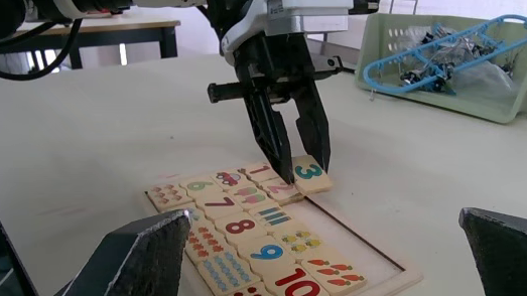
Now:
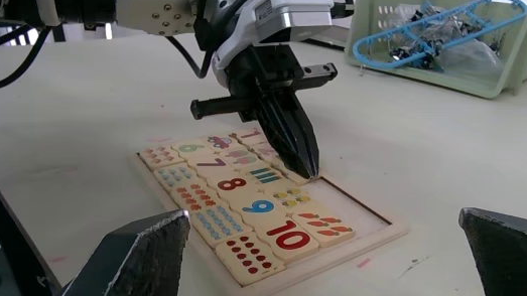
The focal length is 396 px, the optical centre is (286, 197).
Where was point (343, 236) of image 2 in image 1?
[354, 285]
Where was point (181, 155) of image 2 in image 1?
[190, 194]
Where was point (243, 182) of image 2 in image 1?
[251, 224]
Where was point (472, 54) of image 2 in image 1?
[484, 77]
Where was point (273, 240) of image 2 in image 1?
[282, 291]
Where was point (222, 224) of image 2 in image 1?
[229, 273]
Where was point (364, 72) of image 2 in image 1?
[375, 97]
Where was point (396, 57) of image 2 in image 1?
[407, 81]
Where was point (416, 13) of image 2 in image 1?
[427, 35]
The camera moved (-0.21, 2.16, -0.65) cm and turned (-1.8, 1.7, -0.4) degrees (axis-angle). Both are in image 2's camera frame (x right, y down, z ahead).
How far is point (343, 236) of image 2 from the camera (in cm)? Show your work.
Same point in image 1: (354, 285)
Lens distortion: small
Without the rotation = (354, 285) rotated by (1.8, -1.7, 0.4) degrees = (341, 272)
Disparity in y = 272 - 236 = 36 px
Pixels from centre = 272 - 197 = 75 px
Depth = (focal length × move down - pixels from centre × move ahead) / disparity = (396 × 2.16 - 75 × (-0.65)) / 36 = (855.36 - (-48.75)) / 36 = 904.11 / 36 = 25.1 cm
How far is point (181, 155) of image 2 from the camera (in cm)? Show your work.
Same point in image 1: (190, 194)
Lens distortion: small
Without the rotation = (190, 194) rotated by (1.8, -1.7, 0.4) degrees = (177, 181)
Disparity in y = 181 - 155 = 26 px
Pixels from centre = 181 - 197 = -16 px
Depth = (focal length × move down - pixels from centre × move ahead) / disparity = (396 × 2.16 - (-16) × (-0.65)) / 26 = (855.36 - 10.4) / 26 = 844.96 / 26 = 32.5 cm
